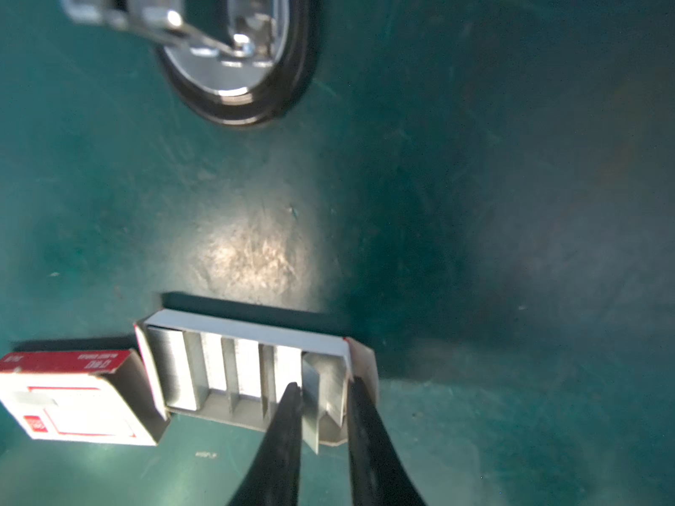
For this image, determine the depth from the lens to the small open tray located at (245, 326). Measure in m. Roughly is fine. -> 0.10m from the camera.
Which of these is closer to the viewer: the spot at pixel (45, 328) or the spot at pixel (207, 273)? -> I'd say the spot at pixel (207, 273).
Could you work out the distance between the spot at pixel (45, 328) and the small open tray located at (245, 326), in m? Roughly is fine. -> Roughly 0.09m in a straight line.
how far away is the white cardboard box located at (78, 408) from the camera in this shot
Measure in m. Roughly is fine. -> 0.11m or so.
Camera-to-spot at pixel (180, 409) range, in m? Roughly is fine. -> I'd say 0.11m.
